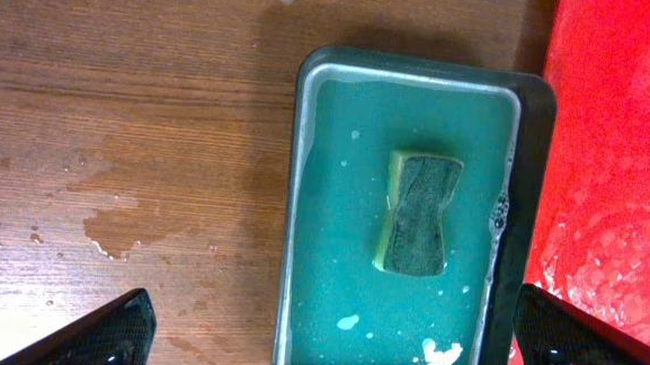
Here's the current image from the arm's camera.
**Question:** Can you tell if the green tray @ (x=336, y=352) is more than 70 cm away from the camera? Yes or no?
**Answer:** no

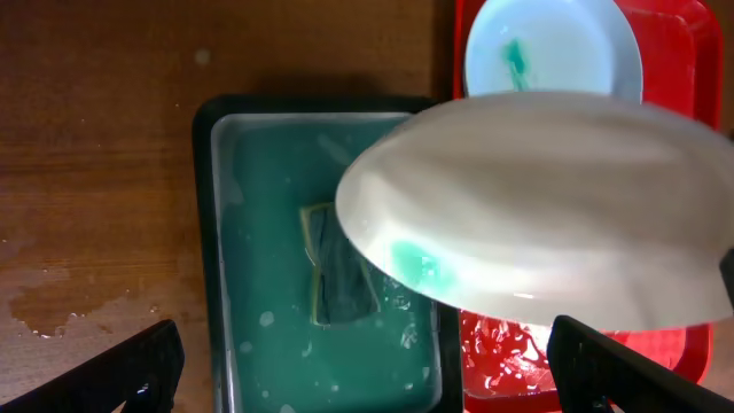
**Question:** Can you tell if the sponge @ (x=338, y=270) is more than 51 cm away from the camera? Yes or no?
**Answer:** no

